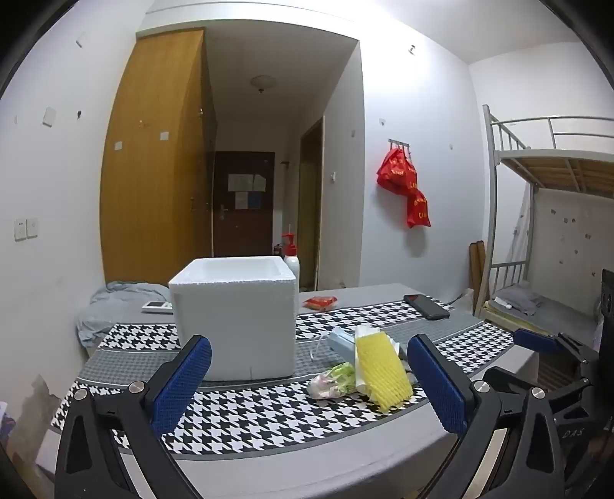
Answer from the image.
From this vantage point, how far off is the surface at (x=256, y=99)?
2.59 m
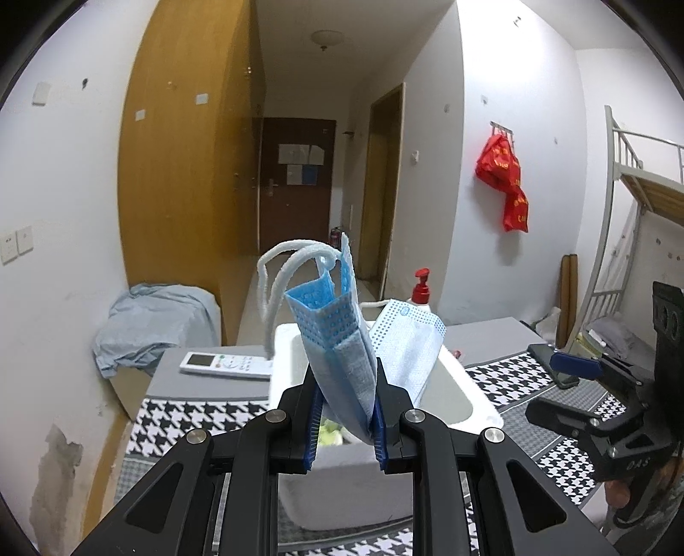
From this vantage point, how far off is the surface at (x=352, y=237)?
3.26 m
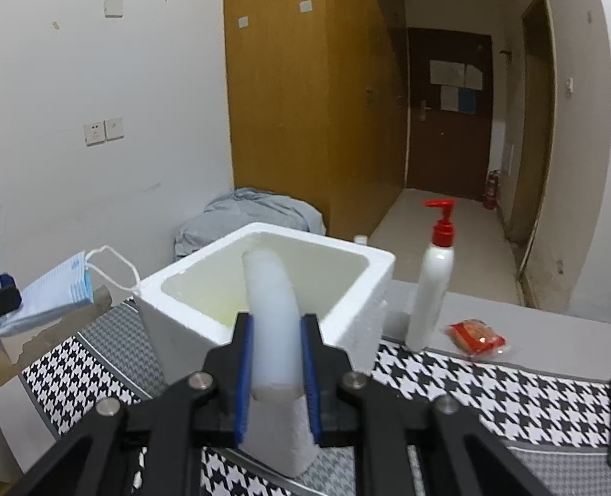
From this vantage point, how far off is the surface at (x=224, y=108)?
1.50 m
